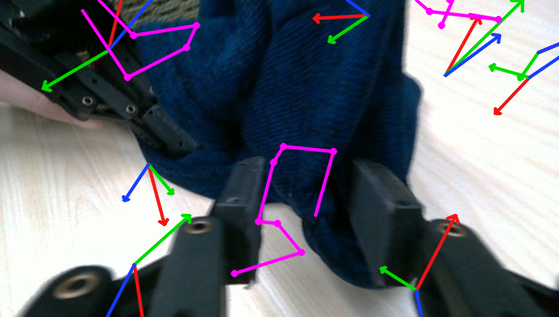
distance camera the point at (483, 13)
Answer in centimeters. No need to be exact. 28 centimetres
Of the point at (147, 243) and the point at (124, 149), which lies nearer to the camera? the point at (147, 243)
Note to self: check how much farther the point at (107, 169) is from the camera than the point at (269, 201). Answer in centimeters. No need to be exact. 3 centimetres
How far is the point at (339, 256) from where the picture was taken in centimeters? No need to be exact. 10 centimetres
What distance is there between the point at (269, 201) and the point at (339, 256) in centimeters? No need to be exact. 8 centimetres
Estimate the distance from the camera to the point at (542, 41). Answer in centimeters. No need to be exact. 25 centimetres
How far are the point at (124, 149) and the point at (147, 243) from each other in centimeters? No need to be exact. 8 centimetres
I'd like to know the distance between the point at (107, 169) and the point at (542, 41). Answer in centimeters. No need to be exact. 38 centimetres
